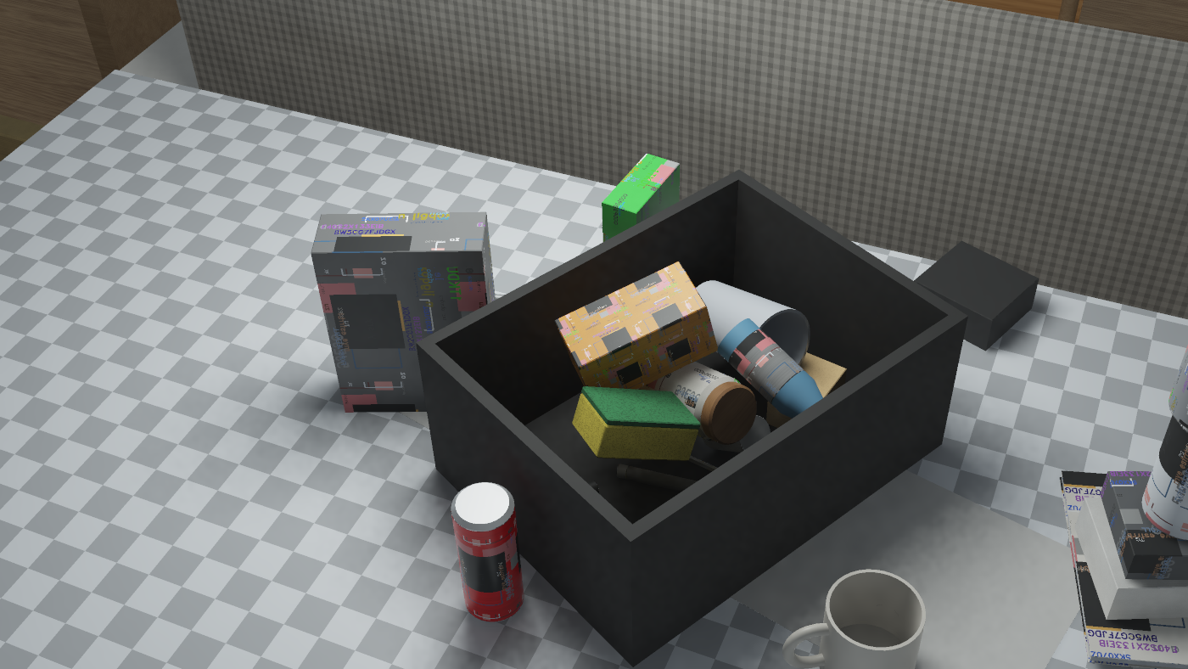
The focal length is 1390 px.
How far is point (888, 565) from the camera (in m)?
1.263
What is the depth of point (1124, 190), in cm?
161.3
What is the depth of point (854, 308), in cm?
136.4
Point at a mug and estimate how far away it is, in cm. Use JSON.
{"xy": [866, 621], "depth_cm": 120.9}
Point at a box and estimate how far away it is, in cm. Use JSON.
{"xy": [395, 295], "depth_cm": 131.8}
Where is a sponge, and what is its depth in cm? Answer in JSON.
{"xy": [636, 424], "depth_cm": 120.8}
